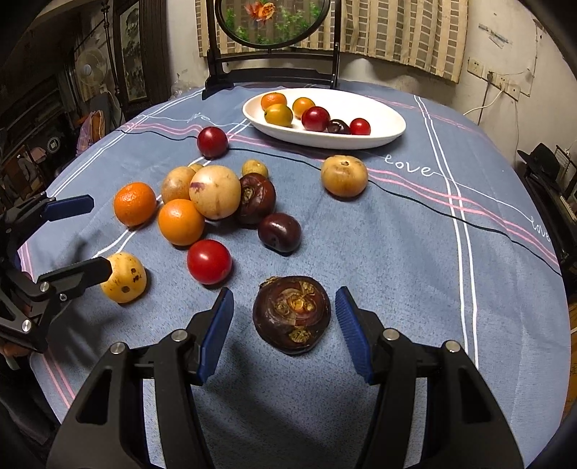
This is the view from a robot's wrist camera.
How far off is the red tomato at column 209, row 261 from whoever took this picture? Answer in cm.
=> 13.5 cm
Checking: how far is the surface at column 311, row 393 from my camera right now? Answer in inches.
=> 3.9 in
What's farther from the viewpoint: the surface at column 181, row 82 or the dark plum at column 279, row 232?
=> the surface at column 181, row 82
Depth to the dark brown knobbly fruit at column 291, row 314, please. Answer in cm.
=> 11.1 cm
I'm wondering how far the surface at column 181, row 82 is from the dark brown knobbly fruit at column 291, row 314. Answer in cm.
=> 179.6 cm
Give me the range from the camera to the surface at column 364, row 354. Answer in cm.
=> 7.0 cm
